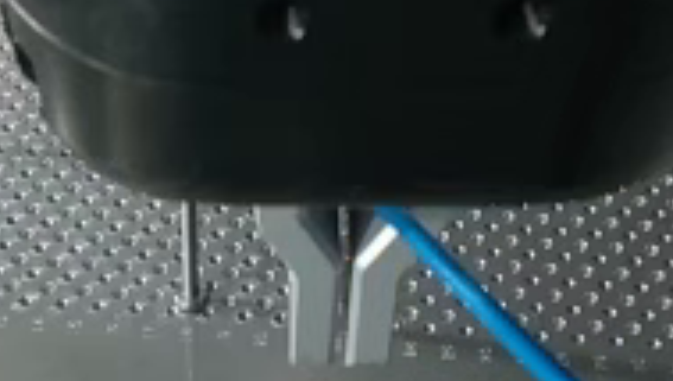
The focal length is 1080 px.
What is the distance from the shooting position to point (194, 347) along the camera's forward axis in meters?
0.56

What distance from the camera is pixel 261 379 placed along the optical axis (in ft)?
1.81

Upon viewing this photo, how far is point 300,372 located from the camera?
557mm

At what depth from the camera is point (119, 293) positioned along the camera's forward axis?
58.6 cm

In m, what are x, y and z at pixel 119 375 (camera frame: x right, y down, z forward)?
(-0.111, 0.095, 0.545)

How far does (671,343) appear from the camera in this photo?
593mm

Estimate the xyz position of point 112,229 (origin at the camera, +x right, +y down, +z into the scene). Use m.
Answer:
(-0.130, 0.022, 0.620)

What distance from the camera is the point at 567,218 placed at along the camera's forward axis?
2.157ft

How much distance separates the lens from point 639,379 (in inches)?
22.58

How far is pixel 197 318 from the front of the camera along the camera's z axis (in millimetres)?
577

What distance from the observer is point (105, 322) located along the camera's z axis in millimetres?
570

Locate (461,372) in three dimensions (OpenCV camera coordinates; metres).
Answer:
(0.065, 0.095, 0.567)
